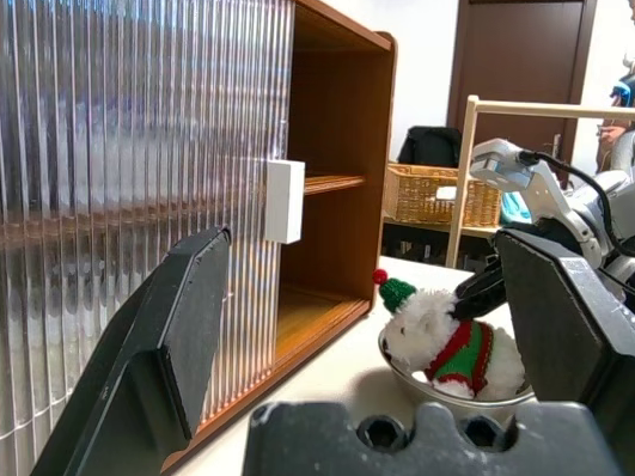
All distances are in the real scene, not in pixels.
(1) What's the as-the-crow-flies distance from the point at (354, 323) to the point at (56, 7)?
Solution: It's about 421 mm.
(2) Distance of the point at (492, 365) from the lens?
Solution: It's about 359 mm away.
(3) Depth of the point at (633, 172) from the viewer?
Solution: Estimated at 386 mm.
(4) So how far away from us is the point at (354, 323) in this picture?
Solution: Roughly 539 mm from the viewpoint.
